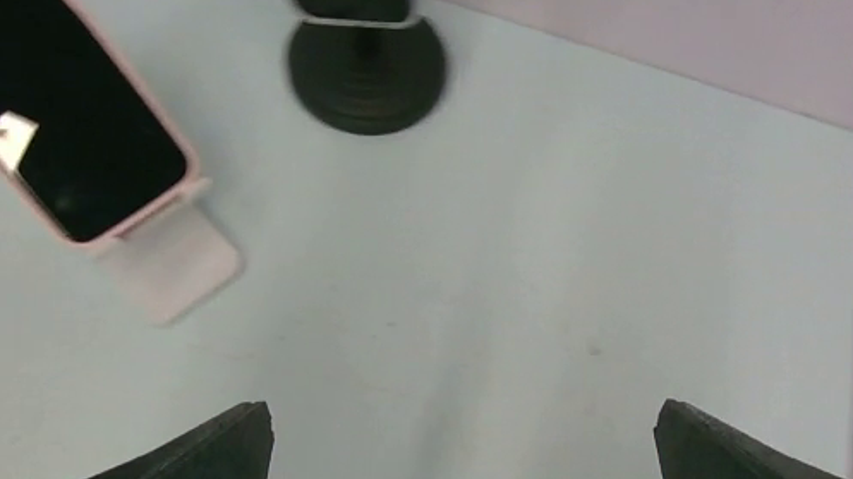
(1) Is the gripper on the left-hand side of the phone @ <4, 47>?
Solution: No
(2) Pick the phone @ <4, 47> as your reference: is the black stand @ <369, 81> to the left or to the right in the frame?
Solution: right
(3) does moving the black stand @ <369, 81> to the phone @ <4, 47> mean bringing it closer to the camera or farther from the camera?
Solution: closer
